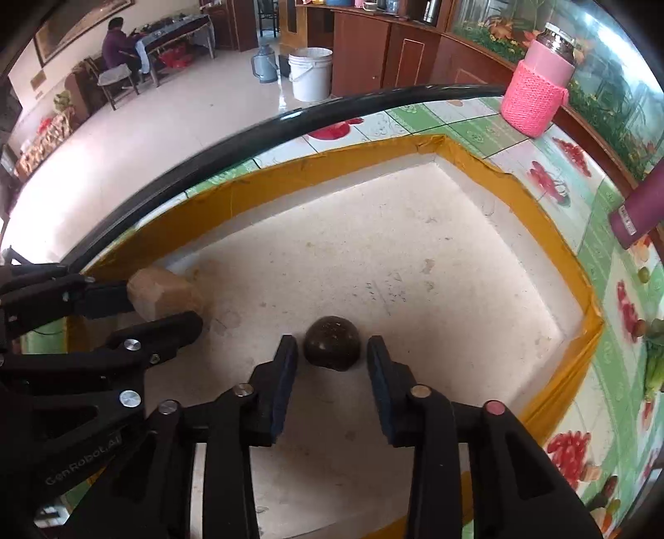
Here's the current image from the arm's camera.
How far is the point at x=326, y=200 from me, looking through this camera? 16.3 cm
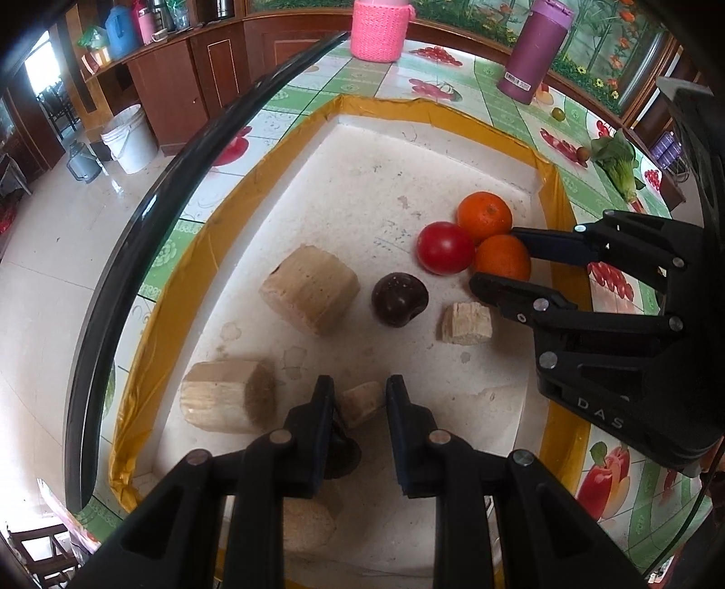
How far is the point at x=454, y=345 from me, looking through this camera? 14.1 cm
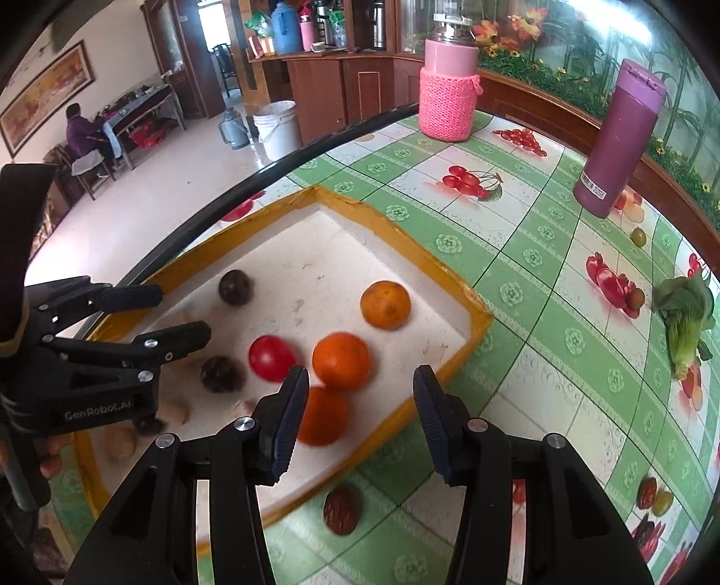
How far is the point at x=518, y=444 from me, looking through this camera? 6.8 cm
